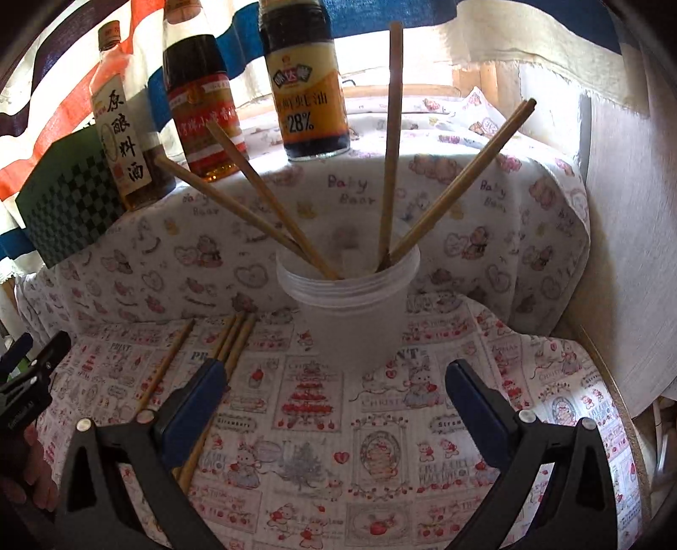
1. Estimate the extra distance from the camera to the spot at pixel [533, 319] compared with the spot at pixel [332, 344].
8.9 cm.
2. Estimate, in the real 3D scene, the distance from the spot at pixel [332, 344] to the spot at pixel [526, 405].
17.1 cm.
3. camera to the spot at pixel [526, 405] distance pls
15.4 cm.
4. Is the spot at pixel [354, 290] out past 29 cm from the camera? Write 1 for yes and 0 for no.
0
5. What's the depth of the spot at pixel [513, 399] in this frame?
16.1 cm.
6. I need the actual distance from the spot at pixel [354, 290] to the spot at pixel [318, 292], not the on-screen one.
2.0 cm.
7. Depth of the spot at pixel [318, 292] from the viewer?
14.1 cm.
